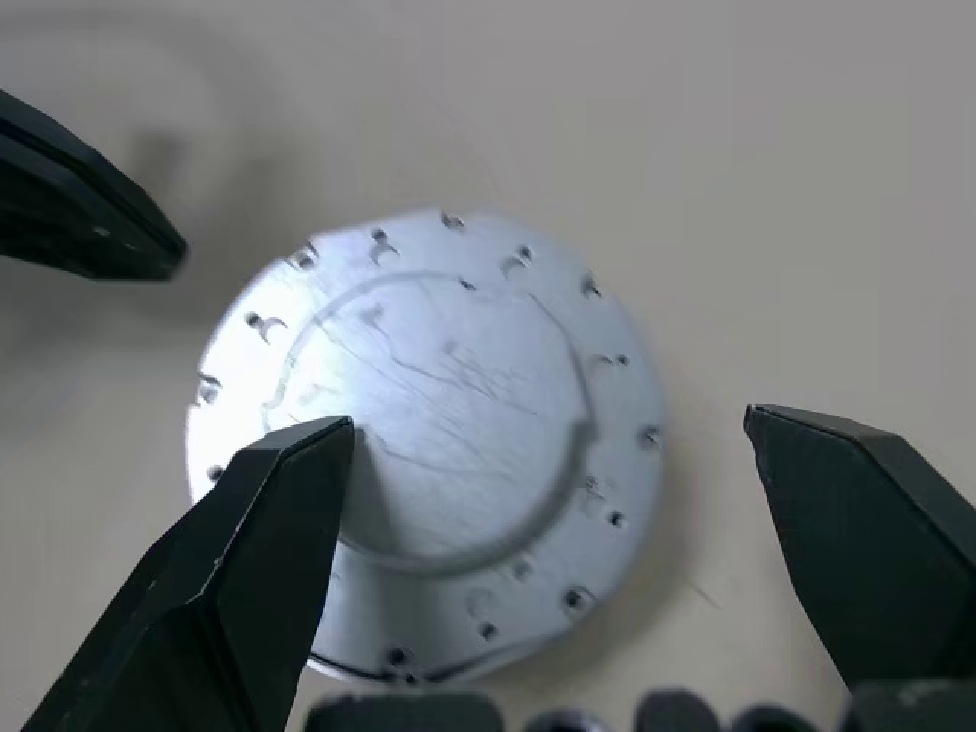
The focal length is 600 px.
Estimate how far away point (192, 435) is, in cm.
10.8
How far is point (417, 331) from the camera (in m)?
0.109
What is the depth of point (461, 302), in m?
0.110
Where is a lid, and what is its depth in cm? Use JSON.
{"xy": [443, 444], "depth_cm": 10.3}
